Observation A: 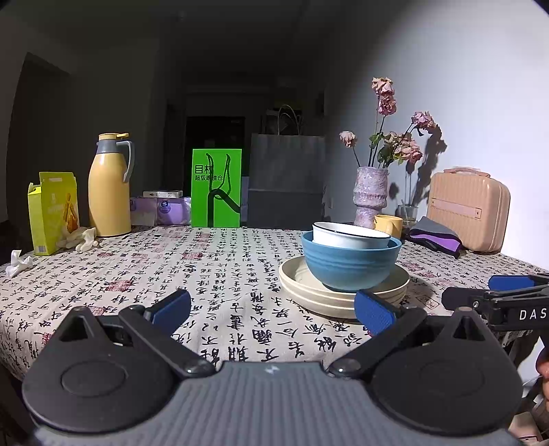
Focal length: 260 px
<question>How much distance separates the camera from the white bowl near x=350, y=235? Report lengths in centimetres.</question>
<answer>31.6 centimeters</answer>
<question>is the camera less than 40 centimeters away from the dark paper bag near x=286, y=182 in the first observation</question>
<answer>no</answer>
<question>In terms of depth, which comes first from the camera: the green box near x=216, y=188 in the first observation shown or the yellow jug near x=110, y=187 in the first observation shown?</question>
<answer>the yellow jug</answer>
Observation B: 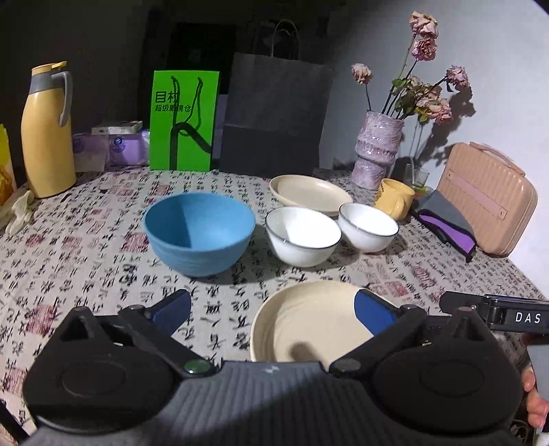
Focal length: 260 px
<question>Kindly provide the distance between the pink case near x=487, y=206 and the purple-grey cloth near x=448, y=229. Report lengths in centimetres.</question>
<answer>15.9 centimeters</answer>
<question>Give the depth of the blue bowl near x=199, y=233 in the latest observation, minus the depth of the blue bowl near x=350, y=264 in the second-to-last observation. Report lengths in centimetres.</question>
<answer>9.4 centimeters</answer>
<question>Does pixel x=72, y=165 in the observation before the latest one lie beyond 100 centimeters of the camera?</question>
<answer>yes</answer>
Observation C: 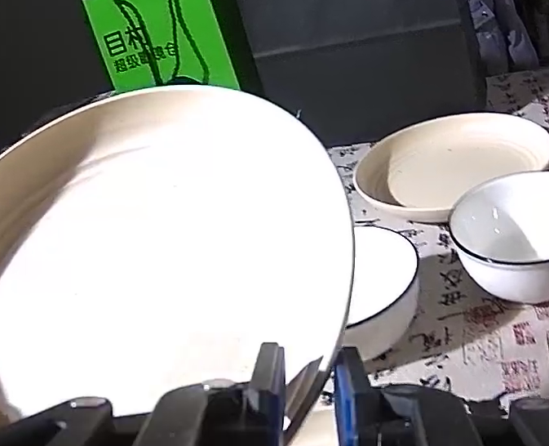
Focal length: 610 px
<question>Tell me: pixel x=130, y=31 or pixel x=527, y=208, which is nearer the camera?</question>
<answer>pixel x=527, y=208</answer>
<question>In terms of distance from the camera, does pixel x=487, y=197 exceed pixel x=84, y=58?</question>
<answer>no</answer>
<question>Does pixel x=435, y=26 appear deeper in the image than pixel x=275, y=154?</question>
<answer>yes</answer>
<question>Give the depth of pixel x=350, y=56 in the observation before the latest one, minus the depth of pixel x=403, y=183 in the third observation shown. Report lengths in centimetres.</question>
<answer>91.0 centimeters</answer>
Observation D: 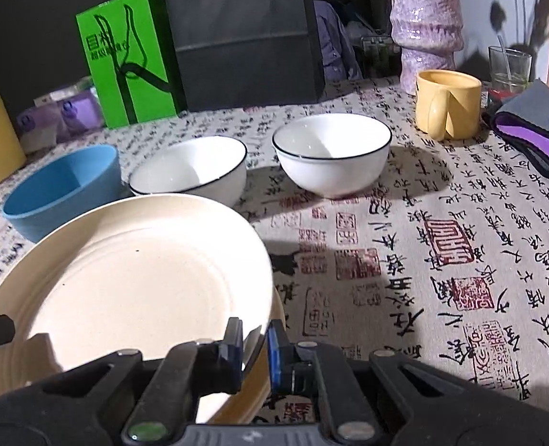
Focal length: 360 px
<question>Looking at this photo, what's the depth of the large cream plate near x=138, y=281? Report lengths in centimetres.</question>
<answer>20.4 centimeters</answer>
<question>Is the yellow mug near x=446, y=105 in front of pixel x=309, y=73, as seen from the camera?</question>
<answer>yes</answer>
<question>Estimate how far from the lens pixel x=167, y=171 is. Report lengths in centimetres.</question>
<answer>37.4 centimeters</answer>
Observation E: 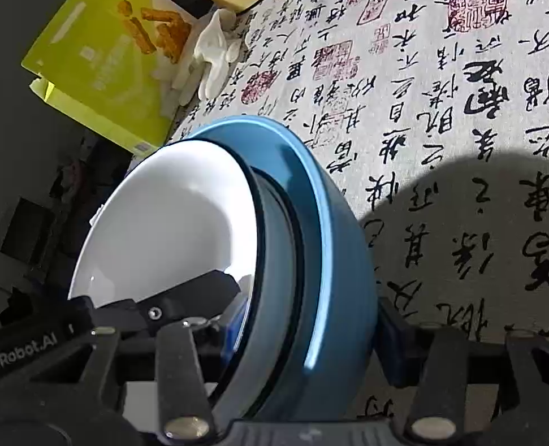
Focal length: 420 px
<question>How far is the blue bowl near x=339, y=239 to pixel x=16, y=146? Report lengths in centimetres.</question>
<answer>253.5 centimeters</answer>
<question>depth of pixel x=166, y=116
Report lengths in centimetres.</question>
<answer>50.1 centimeters</answer>
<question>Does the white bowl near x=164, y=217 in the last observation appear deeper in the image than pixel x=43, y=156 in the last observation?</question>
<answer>no</answer>
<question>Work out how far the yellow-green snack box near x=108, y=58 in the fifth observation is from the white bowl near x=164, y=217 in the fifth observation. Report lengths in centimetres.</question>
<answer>36.9 centimeters</answer>
